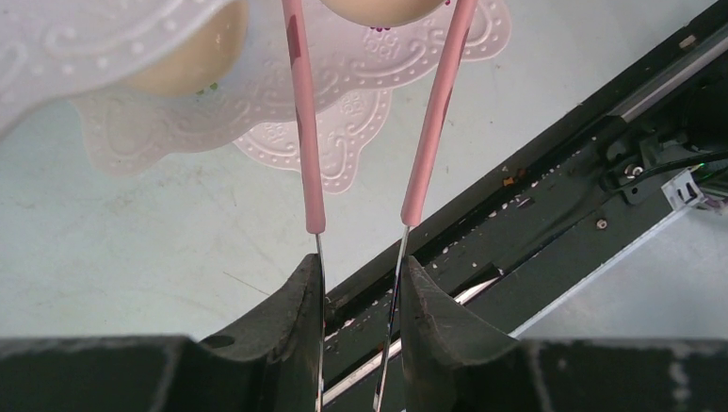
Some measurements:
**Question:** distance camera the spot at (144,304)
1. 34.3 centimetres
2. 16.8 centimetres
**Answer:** 1. 34.3 centimetres

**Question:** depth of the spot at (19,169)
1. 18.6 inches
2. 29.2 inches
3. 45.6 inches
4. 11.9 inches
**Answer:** 4. 11.9 inches

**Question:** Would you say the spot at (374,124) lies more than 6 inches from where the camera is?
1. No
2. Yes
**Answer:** 2. Yes

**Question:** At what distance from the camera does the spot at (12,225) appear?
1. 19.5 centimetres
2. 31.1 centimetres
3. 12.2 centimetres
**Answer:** 2. 31.1 centimetres

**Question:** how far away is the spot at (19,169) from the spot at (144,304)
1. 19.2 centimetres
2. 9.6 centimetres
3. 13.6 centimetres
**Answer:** 3. 13.6 centimetres

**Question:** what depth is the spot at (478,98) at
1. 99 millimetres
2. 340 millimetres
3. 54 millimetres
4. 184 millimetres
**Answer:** 2. 340 millimetres

